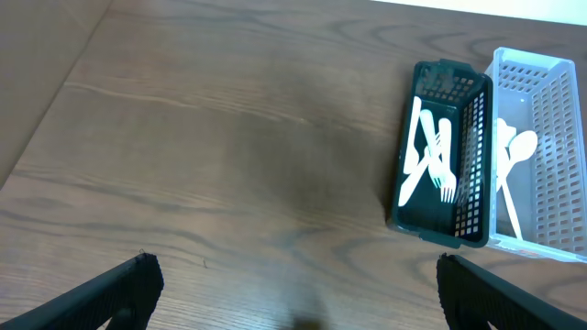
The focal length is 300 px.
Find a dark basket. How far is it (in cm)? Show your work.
Position in the image: (472, 174)
Edges: (399, 146), (490, 159)
Span in pixels = √((490 - 399)² + (159 - 146)²) = 92 px
Real span ≈ 13.0 cm
Depth = focal length · real span / span in pixels = 300 · 13.0 / 92 = 42.4 cm
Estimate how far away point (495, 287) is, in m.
0.070
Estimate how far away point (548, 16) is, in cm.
63.2
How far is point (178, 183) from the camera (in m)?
0.513
